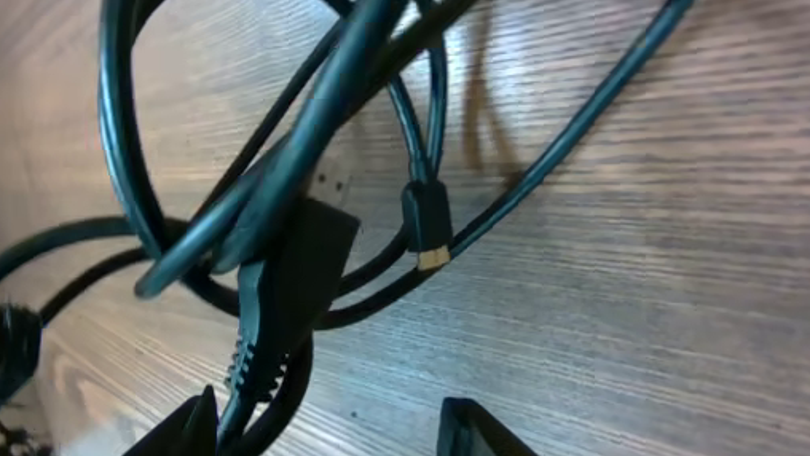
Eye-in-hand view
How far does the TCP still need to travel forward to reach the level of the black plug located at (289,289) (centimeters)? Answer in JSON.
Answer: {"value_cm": 1.2}
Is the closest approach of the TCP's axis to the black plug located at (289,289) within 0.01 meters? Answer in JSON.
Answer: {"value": false}
